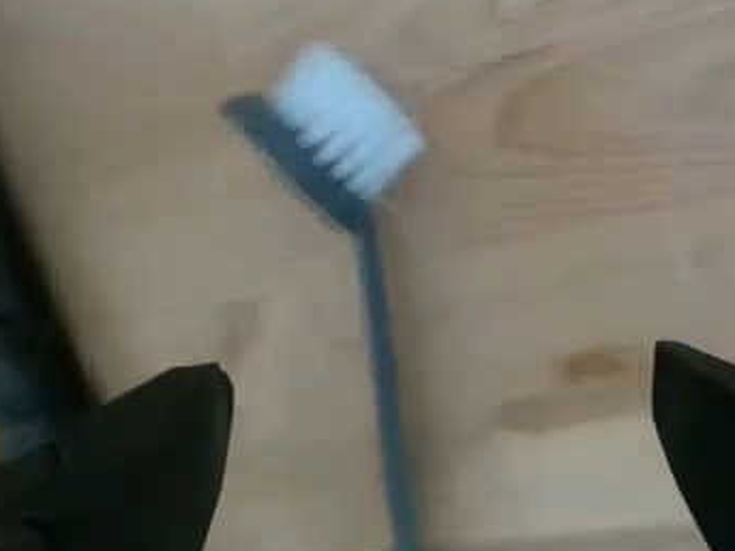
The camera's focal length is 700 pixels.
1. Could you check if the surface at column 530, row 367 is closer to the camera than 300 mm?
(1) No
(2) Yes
2
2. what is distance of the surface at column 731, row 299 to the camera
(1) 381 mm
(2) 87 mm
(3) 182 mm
3
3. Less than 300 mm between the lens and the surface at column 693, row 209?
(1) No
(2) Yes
2
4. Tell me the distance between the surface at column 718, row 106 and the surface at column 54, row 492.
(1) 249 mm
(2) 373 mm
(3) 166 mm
3
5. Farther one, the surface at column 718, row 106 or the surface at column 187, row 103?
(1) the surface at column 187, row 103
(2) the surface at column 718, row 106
1
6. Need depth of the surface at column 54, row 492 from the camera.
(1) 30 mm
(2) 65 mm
2
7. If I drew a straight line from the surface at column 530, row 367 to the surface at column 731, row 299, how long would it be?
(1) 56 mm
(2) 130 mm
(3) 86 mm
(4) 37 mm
1
